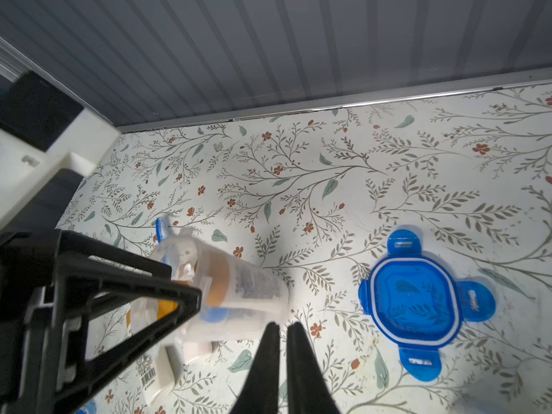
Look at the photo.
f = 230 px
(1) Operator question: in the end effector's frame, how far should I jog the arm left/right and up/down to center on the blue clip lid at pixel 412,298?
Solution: Right 130 mm, then down 102 mm.
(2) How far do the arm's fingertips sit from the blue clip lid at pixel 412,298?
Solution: Approx. 200 mm.
